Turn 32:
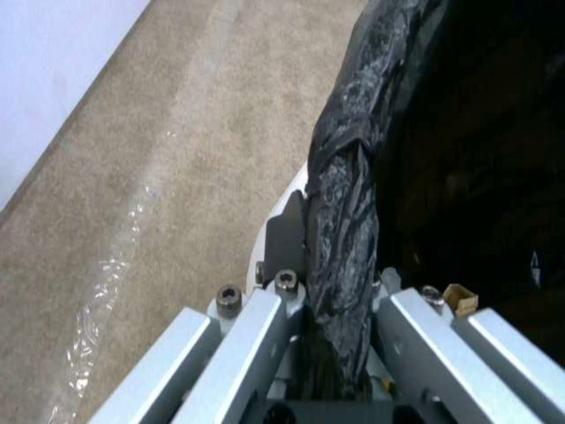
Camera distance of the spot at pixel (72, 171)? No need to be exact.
That's 18 inches.
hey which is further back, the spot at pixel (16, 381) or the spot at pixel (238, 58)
Probably the spot at pixel (238, 58).
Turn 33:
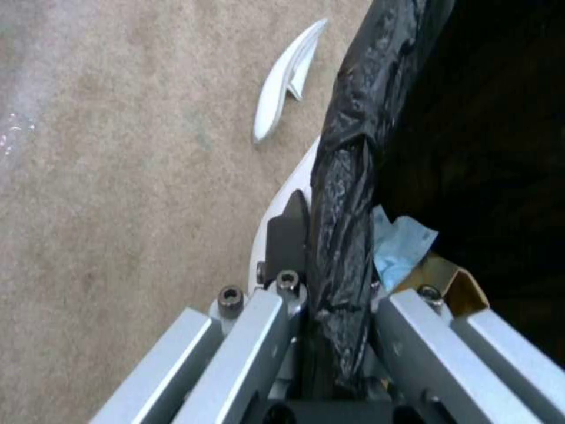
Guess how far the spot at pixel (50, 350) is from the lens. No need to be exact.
The spot at pixel (50, 350) sits about 13 inches away.
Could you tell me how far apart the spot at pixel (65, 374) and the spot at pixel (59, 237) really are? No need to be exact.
Best guess: 5 inches.
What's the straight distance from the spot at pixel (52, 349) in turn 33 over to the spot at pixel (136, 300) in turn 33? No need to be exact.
~4 inches
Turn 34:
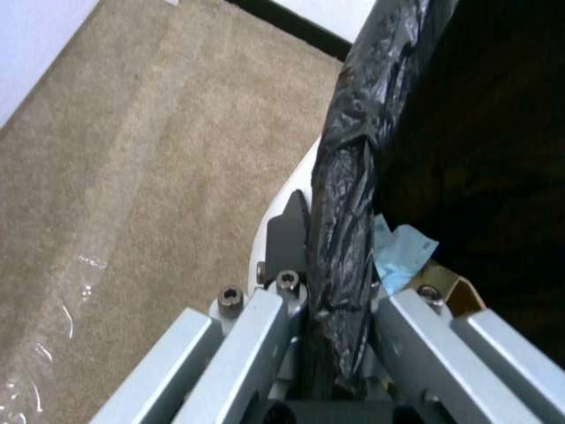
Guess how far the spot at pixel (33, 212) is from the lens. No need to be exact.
Close to 17 inches.
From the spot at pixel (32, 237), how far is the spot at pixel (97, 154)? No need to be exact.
Around 5 inches, point to point.
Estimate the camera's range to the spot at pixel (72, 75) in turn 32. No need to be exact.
Depth: 19 inches.
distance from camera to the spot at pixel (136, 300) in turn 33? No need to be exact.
Estimated at 14 inches.
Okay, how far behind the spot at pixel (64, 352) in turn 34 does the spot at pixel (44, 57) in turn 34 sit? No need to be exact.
by 5 inches
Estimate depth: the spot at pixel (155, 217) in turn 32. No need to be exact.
Maybe 18 inches.
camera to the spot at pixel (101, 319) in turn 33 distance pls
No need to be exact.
14 inches, roughly.
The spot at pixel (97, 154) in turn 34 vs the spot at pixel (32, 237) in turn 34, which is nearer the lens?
The spot at pixel (32, 237) in turn 34, it seems.
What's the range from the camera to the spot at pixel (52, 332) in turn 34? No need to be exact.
The depth is 15 inches.
